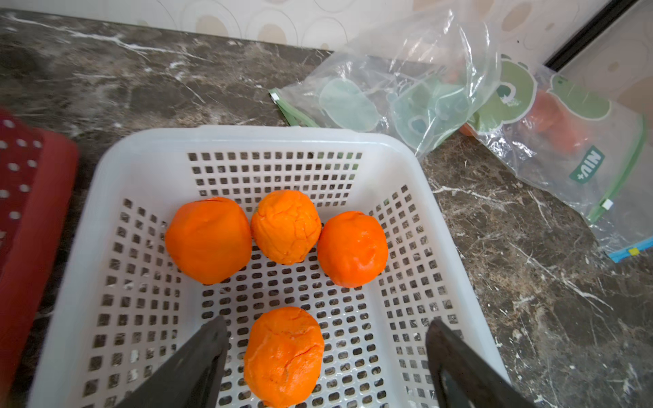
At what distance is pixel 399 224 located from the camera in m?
0.237

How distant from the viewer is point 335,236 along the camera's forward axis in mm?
215

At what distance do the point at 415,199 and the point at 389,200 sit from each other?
35mm

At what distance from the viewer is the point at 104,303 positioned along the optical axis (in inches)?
5.62

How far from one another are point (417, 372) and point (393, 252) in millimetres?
103

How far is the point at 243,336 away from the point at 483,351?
0.200m

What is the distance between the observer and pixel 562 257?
0.362 meters

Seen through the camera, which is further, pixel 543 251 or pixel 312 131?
pixel 543 251

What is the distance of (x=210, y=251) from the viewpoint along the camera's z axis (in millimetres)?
183

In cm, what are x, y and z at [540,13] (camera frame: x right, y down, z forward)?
(50.6, -41.3, 53.2)

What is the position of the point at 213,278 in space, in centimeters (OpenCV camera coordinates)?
(-9.4, 6.1, 19.5)

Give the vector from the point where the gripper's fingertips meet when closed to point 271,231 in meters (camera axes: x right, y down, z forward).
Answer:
(-0.047, -0.027, 0.108)

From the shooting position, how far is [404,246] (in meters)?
0.229

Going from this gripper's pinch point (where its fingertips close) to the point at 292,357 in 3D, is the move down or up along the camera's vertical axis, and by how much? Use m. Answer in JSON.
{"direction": "down", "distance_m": 0.060}

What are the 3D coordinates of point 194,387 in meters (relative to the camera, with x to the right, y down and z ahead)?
(-0.043, 0.058, 0.076)

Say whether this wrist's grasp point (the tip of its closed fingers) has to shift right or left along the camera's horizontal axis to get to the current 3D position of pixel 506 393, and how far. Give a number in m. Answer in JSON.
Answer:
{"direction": "right", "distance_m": 0.048}

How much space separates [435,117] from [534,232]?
250 mm

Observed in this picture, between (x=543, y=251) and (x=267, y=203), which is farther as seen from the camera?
(x=543, y=251)

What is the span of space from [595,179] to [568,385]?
0.280m

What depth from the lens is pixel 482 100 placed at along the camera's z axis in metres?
0.341

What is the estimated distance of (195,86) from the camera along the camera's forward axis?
346 mm

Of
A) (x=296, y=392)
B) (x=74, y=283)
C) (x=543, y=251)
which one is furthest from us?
(x=543, y=251)

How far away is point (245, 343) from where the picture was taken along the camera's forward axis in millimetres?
219

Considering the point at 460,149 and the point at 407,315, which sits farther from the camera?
the point at 460,149

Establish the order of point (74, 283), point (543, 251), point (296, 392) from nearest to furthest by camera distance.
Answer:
point (74, 283) → point (296, 392) → point (543, 251)

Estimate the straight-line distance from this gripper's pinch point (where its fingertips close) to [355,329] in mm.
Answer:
173

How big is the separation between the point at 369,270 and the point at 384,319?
0.074m
